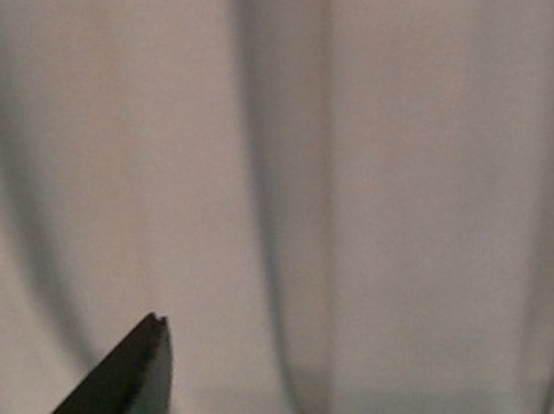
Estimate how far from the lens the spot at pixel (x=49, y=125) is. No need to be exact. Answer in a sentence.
It's roughly 38 centimeters from the lens.
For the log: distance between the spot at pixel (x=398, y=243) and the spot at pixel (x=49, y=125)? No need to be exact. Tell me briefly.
Roughly 19 centimeters in a straight line.
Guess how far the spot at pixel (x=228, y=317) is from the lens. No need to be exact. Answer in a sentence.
The depth is 43 centimeters.
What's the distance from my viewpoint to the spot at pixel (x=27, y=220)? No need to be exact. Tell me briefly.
Around 42 centimeters.
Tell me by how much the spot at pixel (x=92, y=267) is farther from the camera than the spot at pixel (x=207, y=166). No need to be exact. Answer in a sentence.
It's 8 centimeters deeper.
